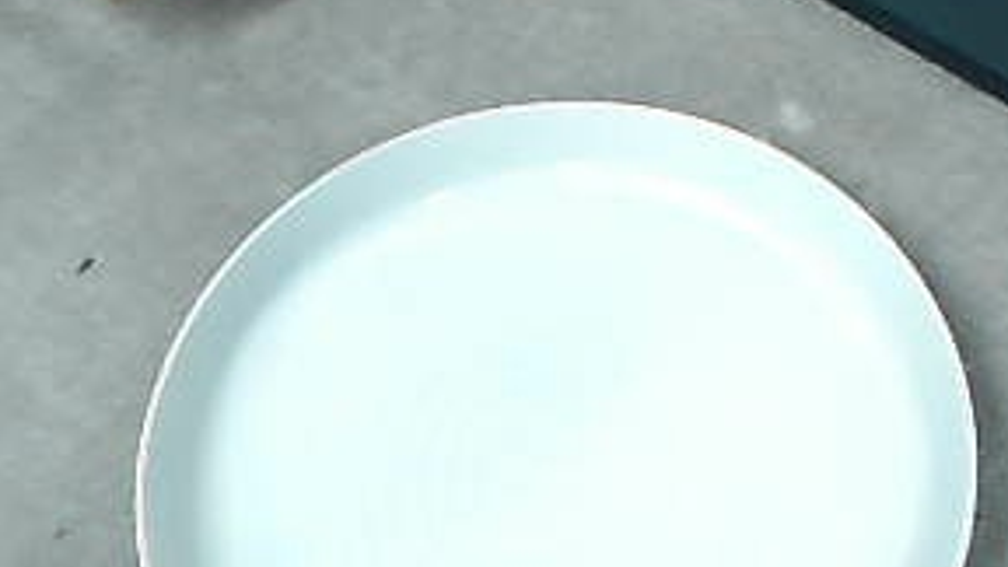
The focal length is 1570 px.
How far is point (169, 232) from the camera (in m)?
0.420
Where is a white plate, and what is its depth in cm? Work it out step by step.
Pixel: (572, 397)
Opposite edges: (137, 484), (973, 472)
Apparent size = sqrt((973 - 137)**2 + (484 - 472)**2) = 836 px
True size ~ 18.5 cm
Distance = focal length * true size / apparent size = 1570 * 18.5 / 836 = 34.7 cm
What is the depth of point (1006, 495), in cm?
34.2
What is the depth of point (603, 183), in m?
0.394
